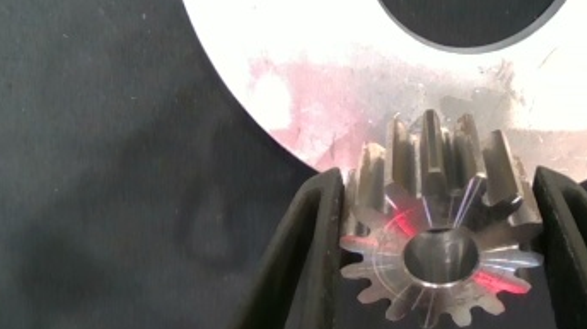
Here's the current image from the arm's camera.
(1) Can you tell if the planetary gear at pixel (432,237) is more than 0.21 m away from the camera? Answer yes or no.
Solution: No.
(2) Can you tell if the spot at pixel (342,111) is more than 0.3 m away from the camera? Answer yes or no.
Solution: No.
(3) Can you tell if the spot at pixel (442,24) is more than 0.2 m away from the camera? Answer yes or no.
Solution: No.
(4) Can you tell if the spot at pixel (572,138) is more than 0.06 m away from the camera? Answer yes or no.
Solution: Yes.
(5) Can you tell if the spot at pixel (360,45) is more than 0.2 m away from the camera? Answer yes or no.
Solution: No.
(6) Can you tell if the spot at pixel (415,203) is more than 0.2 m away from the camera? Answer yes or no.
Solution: No.
